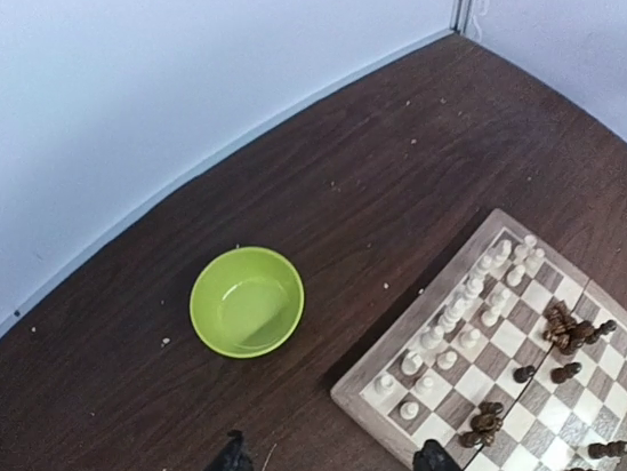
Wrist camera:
Please tell me the depth of the spot at pixel (45, 150) as seen from the camera.
(a) 62.9 centimeters
(b) 35.8 centimeters
Answer: b
Please tell me the depth of the spot at pixel (585, 305) as seen from the camera.
(a) 22.1 centimeters
(b) 54.7 centimeters
(c) 34.8 centimeters
Answer: c
Please tell me the depth of the spot at pixel (604, 66) as seen from the camera.
(a) 50.6 centimeters
(b) 105.5 centimeters
Answer: a
Please tell me the depth of the spot at pixel (270, 354) as seen from the camera.
(a) 21.9 centimeters
(b) 38.1 centimeters
Answer: b
Please tell me the depth of the spot at pixel (337, 414) as seen from the camera.
(a) 34.4 centimeters
(b) 53.4 centimeters
(c) 14.3 centimeters
(d) 22.2 centimeters
Answer: a
